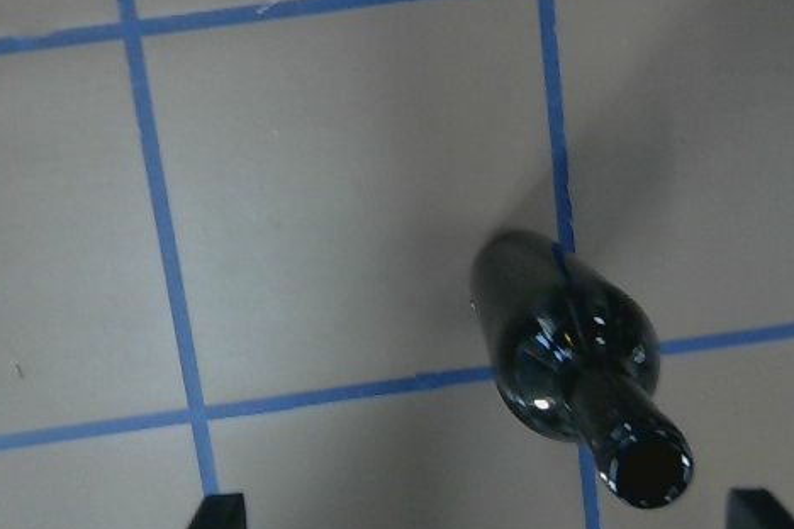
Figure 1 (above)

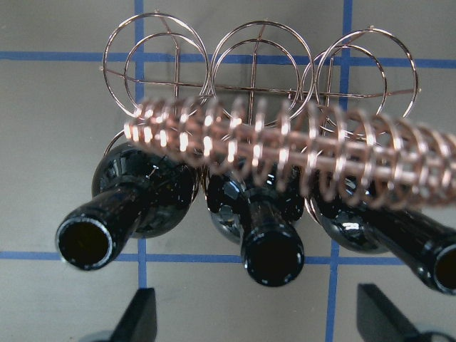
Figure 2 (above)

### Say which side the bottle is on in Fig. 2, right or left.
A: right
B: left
B: left

